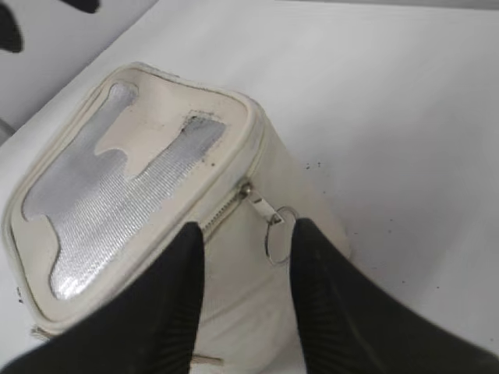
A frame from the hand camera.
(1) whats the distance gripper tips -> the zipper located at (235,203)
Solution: roughly 5.7 cm
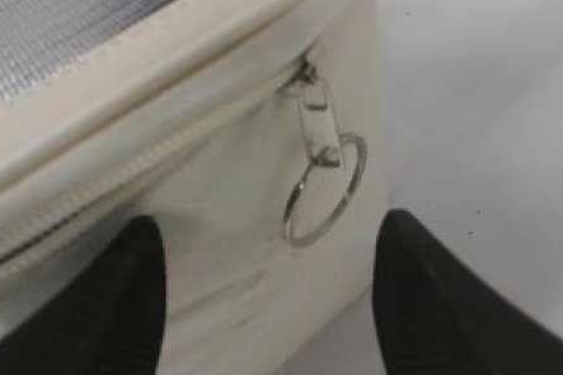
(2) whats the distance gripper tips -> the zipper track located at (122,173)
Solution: roughly 3.6 cm
